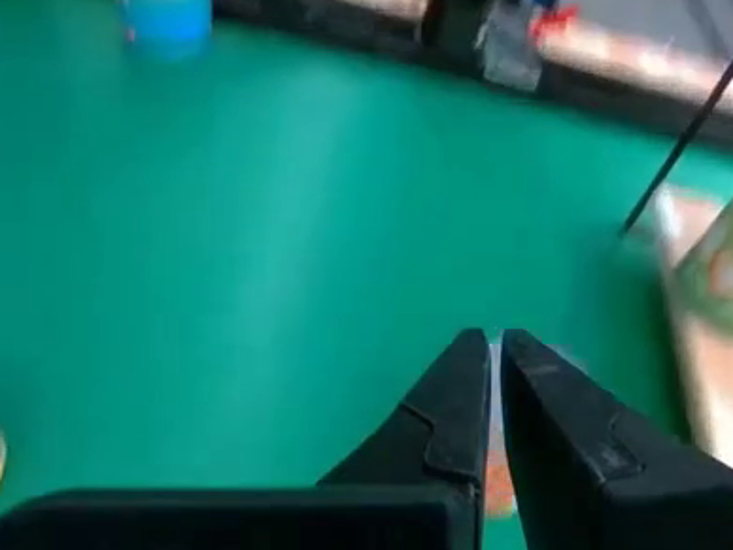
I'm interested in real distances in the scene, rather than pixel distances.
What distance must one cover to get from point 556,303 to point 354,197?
153 mm

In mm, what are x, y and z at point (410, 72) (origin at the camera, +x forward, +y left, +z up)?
(533, -40, 178)

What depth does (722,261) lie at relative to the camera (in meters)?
0.331

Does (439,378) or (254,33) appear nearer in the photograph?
(439,378)

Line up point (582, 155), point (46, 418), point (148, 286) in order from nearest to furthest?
point (46, 418) < point (148, 286) < point (582, 155)

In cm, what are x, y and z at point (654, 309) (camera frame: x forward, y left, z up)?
(40.1, -19.9, -2.4)

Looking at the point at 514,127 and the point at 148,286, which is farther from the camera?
the point at 514,127

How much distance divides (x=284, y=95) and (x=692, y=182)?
0.354m

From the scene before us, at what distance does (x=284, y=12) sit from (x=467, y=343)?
486 mm

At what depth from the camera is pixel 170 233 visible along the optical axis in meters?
0.375

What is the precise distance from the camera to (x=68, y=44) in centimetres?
47.2

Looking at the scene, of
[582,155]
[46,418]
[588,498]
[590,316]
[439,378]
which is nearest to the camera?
[588,498]

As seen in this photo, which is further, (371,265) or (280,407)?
(371,265)

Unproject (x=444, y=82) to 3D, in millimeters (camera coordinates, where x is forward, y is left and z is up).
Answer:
(535, -70, 171)

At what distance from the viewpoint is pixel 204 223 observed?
383 millimetres

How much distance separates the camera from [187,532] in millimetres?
36

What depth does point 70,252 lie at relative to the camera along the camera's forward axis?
0.355m

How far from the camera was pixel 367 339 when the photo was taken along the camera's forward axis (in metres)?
0.349

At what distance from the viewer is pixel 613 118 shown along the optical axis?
1.767 feet

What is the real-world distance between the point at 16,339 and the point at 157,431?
8.5cm

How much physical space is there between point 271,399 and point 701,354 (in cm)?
23.6

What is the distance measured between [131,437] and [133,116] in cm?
23.3

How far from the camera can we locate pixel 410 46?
1.734 feet
